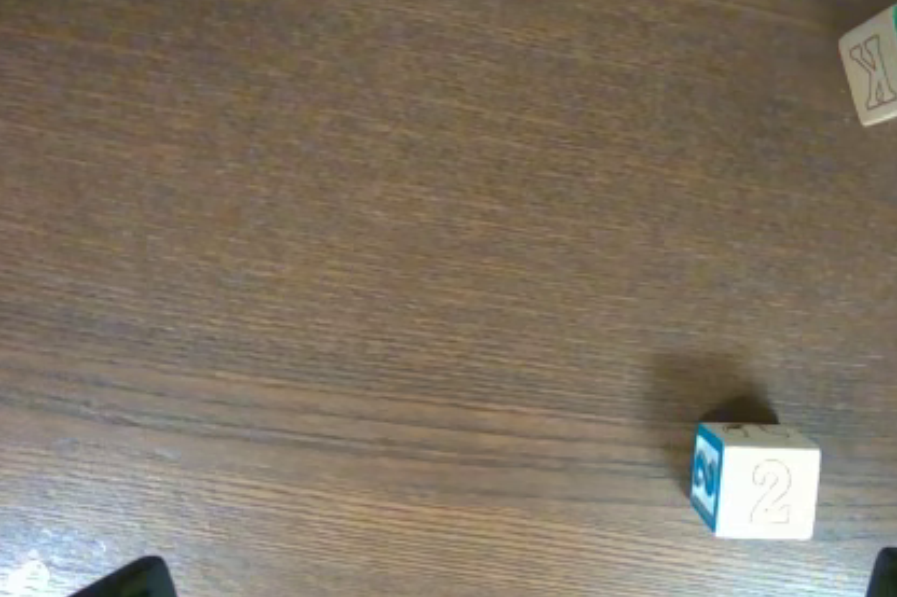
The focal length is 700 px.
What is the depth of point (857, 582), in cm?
25.0
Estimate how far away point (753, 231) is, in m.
0.23
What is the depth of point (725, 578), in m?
0.25
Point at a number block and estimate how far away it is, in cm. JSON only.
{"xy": [753, 473], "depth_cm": 21.1}
